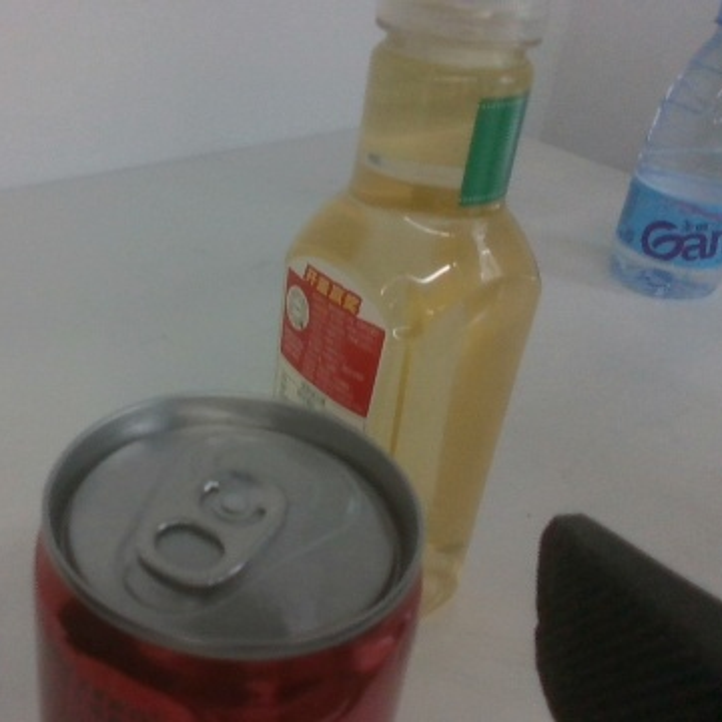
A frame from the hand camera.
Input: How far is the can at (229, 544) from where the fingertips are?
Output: 0.9 cm
